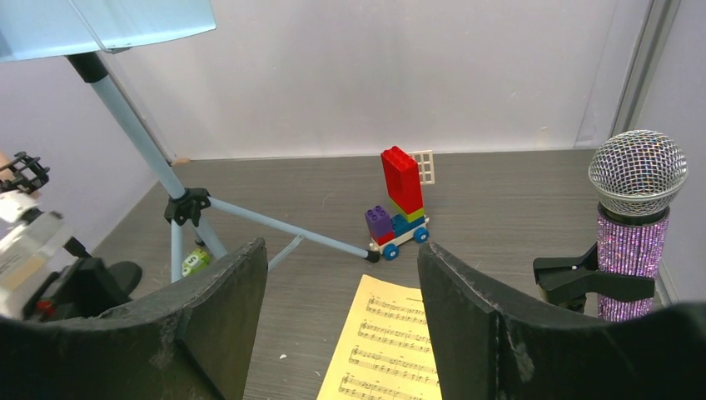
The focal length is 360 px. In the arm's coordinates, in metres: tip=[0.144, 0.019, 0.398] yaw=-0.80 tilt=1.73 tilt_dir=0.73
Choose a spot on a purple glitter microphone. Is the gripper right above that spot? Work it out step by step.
Purple glitter microphone: pixel (637, 217)
Spot straight below the gripper: below the image
Gap right in the image: about 0.179 m
Gap up in the image: about 0.071 m
Image right, in the arm's axes = (cos(yaw), sin(yaw)) = (cos(-0.80), sin(-0.80)) = (0.697, -0.717)
Image up, in the arm's axes = (-sin(yaw), cos(yaw)) = (0.717, 0.697)
Move = gap right * image right + gap up * image up = 0.179 * (0.697, -0.717) + 0.071 * (0.717, 0.697) = (0.176, -0.079) m
Goal = tip + move = (0.144, 0.019) + (0.176, -0.079) = (0.320, -0.060) m
Distance to move = sqrt(0.176^2 + (-0.079)^2) = 0.193 m
Lined up (within 0.02 m)? 0.193 >= 0.02, so no
